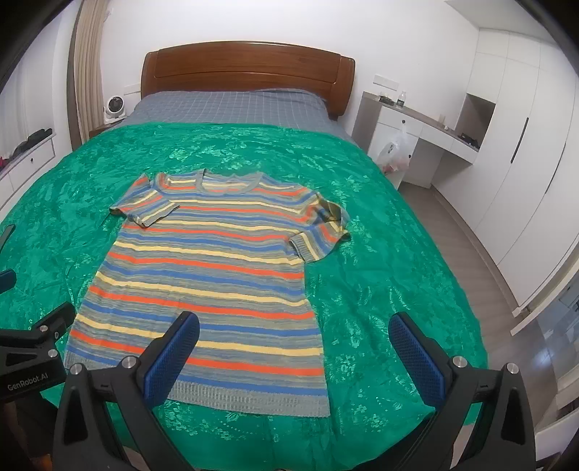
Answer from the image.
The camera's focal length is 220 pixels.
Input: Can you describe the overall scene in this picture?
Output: A robot with two black grippers is facing a bed in a bedroom. A striped knitted top is spread out on a shiny green cover, with one sleeve folded in. White furniture stands on both sides of the room.
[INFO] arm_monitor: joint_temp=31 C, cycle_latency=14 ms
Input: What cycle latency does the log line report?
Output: 14 ms
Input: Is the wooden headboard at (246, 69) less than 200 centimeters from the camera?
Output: yes
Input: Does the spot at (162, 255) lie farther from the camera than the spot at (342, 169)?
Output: no
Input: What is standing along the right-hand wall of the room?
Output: It is a tall white built-in wardrobe with dark handles.
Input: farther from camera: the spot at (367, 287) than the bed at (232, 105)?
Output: no
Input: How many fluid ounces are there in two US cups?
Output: 16 fluid ounces
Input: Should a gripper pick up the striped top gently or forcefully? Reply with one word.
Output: Gently
